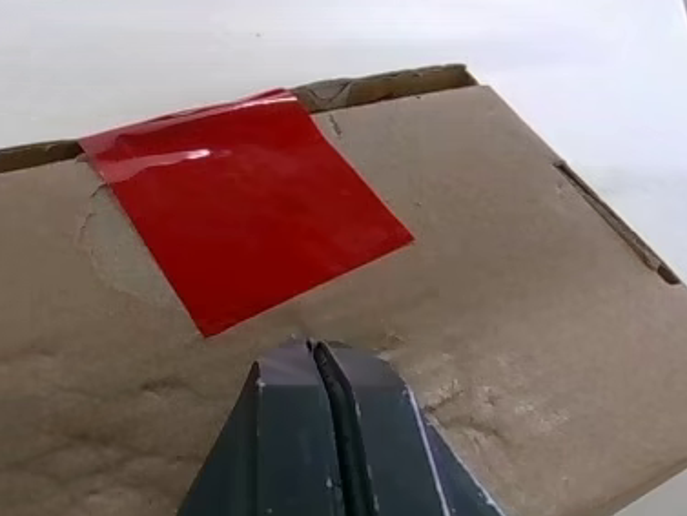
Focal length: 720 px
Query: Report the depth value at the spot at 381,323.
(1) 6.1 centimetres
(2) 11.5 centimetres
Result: 2
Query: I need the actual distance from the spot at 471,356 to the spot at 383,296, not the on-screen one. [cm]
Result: 1.7 centimetres
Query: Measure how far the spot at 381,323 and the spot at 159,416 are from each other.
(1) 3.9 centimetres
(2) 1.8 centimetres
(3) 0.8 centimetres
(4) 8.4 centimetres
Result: 1
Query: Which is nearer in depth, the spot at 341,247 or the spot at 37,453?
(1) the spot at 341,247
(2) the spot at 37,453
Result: 2
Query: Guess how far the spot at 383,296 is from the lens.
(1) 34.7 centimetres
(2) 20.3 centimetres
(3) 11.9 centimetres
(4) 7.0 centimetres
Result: 3
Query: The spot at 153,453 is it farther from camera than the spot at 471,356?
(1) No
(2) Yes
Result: 1
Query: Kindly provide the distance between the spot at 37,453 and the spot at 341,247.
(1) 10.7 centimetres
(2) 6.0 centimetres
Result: 2
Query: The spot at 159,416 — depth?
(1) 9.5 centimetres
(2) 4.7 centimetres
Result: 1
